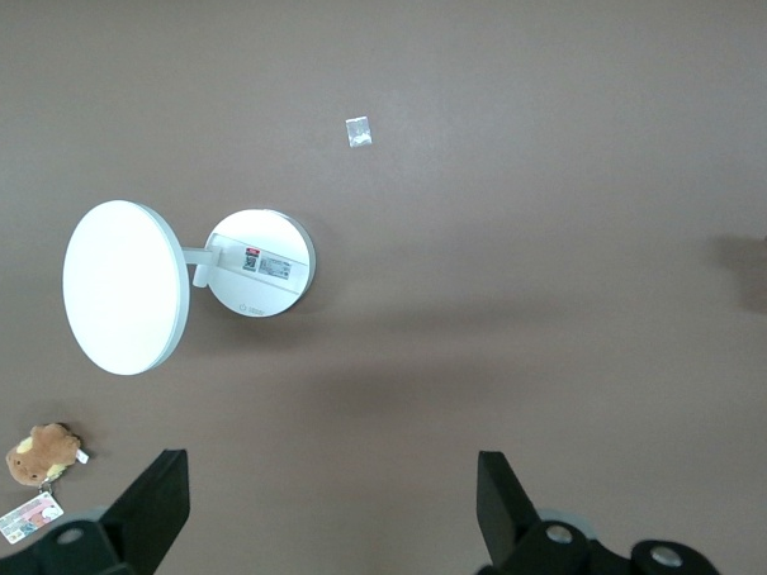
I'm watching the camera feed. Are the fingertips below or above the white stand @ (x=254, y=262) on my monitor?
below

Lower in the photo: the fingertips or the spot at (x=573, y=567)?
the spot at (x=573, y=567)

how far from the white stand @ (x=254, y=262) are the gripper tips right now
approximately 0.392 m

